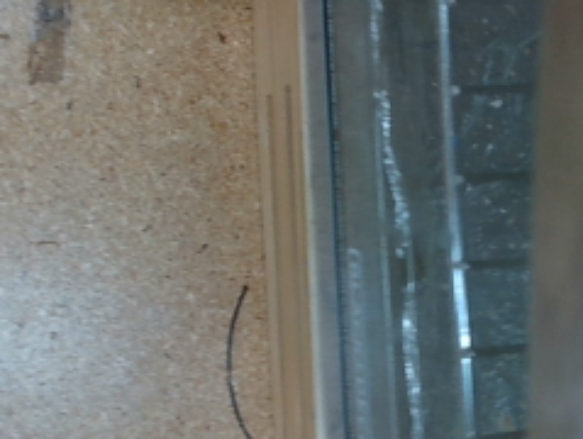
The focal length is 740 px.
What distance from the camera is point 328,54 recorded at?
204 mm

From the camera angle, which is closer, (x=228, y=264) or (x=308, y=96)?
(x=308, y=96)

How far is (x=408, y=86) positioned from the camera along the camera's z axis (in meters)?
0.20

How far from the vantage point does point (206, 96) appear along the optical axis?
0.892 ft

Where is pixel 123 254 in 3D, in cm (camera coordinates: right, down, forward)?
(-6.0, 1.3, 26.8)

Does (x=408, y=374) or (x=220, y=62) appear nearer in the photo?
(x=408, y=374)

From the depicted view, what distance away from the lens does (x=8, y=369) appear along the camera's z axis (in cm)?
26.0

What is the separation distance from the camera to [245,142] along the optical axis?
27.7 cm

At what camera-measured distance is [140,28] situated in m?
0.27

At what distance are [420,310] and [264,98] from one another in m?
0.10

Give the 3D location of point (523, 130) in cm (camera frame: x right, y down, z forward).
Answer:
(7.0, -2.7, 22.6)

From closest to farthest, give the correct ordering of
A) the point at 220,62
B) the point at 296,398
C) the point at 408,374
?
the point at 408,374, the point at 296,398, the point at 220,62

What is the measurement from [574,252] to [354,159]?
85 millimetres

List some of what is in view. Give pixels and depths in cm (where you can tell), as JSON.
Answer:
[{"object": "oven door glass", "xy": [454, 213]}, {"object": "chipboard table", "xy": [64, 237], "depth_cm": 26.2}]

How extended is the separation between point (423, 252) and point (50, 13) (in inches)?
6.00

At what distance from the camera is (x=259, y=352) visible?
11.15 inches

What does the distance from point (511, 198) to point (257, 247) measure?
3.86 inches

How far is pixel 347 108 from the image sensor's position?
199mm
